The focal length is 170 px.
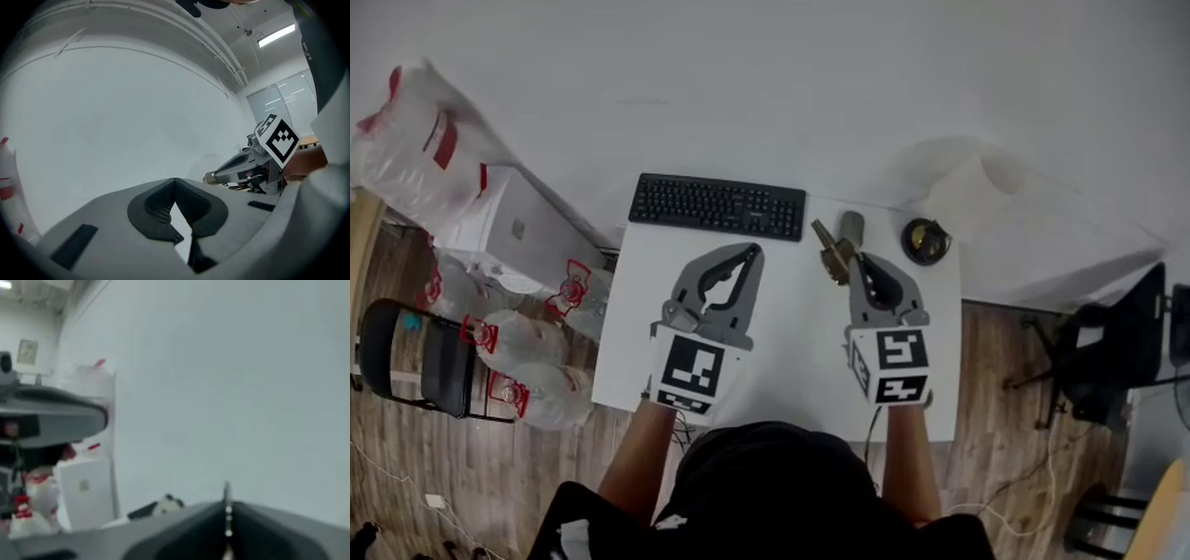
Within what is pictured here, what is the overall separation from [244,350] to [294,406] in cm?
19.6

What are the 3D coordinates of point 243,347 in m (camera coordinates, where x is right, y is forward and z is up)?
(0.171, 0.405, 0.193)

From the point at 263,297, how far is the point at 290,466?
1.444 feet

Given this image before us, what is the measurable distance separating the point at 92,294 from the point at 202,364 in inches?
82.07

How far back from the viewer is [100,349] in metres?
1.267

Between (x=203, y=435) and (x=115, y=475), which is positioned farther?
(x=115, y=475)

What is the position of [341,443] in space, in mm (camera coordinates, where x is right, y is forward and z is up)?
(320, 234, -50)

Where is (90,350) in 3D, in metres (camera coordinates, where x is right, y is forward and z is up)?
(-0.771, 1.495, 0.589)

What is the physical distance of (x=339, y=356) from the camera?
229 mm

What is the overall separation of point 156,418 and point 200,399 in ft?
0.786

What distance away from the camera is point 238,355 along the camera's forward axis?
416mm

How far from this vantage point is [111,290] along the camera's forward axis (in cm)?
127.9

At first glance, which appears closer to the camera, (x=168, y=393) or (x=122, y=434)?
(x=168, y=393)

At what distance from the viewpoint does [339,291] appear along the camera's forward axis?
8.18 inches

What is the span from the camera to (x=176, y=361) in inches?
23.78

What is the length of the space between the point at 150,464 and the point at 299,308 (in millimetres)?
743

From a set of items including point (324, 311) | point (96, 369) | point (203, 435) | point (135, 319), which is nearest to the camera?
point (324, 311)

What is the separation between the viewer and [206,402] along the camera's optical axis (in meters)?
0.499

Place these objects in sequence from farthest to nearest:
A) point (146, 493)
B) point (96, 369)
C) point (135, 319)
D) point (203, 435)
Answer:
point (96, 369), point (135, 319), point (146, 493), point (203, 435)

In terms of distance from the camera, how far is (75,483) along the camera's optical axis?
2.960ft

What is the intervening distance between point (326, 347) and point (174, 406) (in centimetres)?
48.5

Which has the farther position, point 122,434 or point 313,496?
point 122,434

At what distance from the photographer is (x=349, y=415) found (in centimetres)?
22.2
